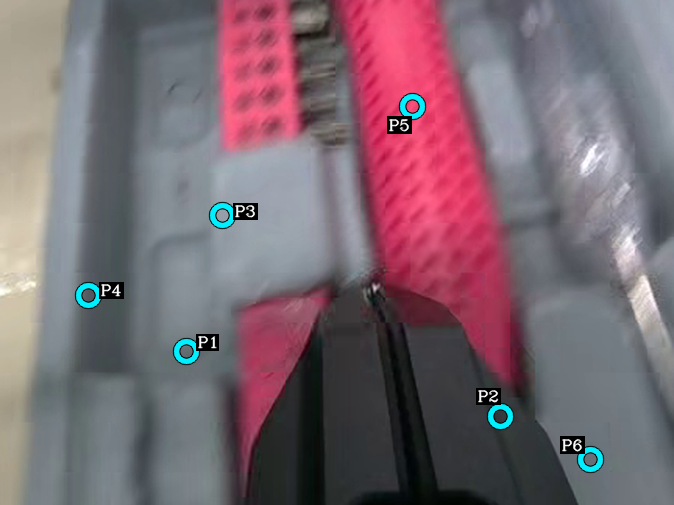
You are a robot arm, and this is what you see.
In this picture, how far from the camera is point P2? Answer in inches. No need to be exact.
3
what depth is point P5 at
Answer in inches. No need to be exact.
5
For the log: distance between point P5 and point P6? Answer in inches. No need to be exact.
3
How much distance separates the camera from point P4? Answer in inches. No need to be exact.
4
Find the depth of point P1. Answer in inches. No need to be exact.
5
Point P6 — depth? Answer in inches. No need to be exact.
4
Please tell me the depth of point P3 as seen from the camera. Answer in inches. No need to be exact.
4
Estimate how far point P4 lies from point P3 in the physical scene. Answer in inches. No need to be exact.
1
